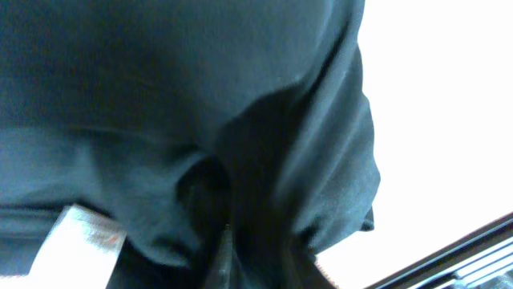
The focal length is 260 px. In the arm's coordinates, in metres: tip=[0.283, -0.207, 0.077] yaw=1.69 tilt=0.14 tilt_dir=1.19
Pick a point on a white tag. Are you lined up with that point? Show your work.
White tag: pixel (75, 260)
Spot straight below the gripper: (244, 155)
Gap right in the image ≈ -0.095 m
Gap up in the image ≈ -0.050 m
Image right, in the arm's axes = (cos(yaw), sin(yaw)) = (cos(1.69), sin(1.69)) = (-0.119, 0.993)
Image up, in the arm's axes = (-sin(yaw), cos(yaw)) = (-0.993, -0.119)
Move = gap right × image right + gap up × image up = -0.095 × (-0.119, 0.993) + (-0.050) × (-0.993, -0.119) = (0.061, -0.088) m
Target = tip + move = (0.283, -0.207) + (0.061, -0.088) = (0.344, -0.295) m
Length of the move = √(0.061² + (-0.088)²) = 0.107 m
Lined up (within 0.02 m)? 0.107 ≥ 0.02, so no
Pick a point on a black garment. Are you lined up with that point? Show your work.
Black garment: pixel (186, 120)
Spot straight below the gripper: (244, 155)
Gap right in the image ≈ -0.030 m
Gap up in the image ≈ 0.020 m
Image right, in the arm's axes = (cos(yaw), sin(yaw)) = (cos(1.69), sin(1.69)) = (-0.119, 0.993)
Image up, in the arm's axes = (-sin(yaw), cos(yaw)) = (-0.993, -0.119)
Move = gap right × image right + gap up × image up = -0.030 × (-0.119, 0.993) + 0.020 × (-0.993, -0.119) = (-0.016, -0.032) m
Target = tip + move = (0.283, -0.207) + (-0.016, -0.032) = (0.267, -0.239) m
Length of the move = √((-0.016)² + (-0.032)²) = 0.036 m
Lined up (within 0.02 m)? 0.036 ≥ 0.02, so no
